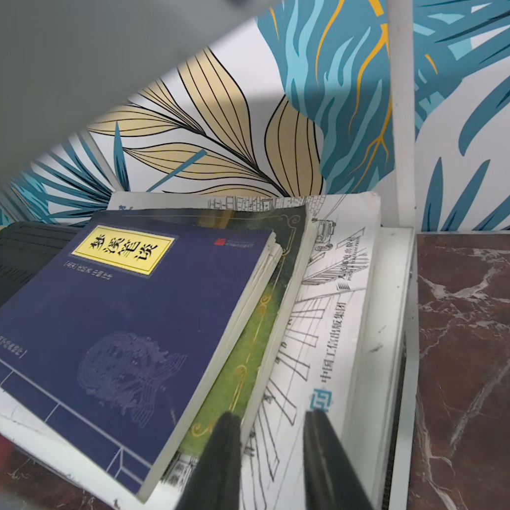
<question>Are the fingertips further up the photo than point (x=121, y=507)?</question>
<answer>Yes.</answer>
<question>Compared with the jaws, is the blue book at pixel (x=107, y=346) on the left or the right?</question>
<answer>Left.</answer>
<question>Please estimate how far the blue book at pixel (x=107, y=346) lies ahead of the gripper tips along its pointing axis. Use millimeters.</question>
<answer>Roughly 79 millimeters.</answer>
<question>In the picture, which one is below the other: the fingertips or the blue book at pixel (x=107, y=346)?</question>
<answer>The fingertips.</answer>
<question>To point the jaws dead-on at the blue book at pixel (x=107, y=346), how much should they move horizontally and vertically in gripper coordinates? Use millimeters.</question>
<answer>Left: 96 millimeters / down: 54 millimeters.</answer>
